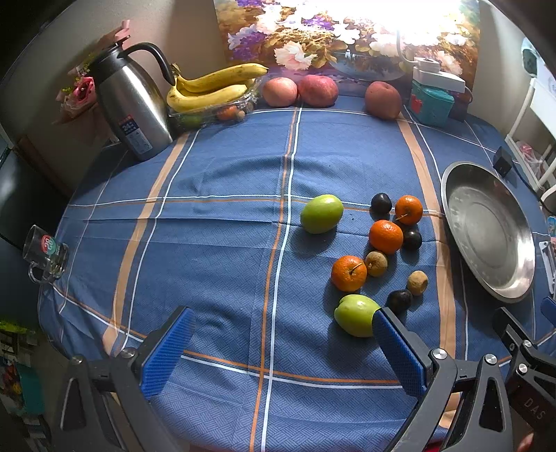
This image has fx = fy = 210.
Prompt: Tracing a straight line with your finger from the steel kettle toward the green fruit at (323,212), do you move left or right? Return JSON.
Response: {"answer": "right"}

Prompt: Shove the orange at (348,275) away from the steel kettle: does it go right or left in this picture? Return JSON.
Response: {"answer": "right"}

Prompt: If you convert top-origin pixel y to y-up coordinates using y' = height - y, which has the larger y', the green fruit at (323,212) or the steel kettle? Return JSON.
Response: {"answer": "the steel kettle"}

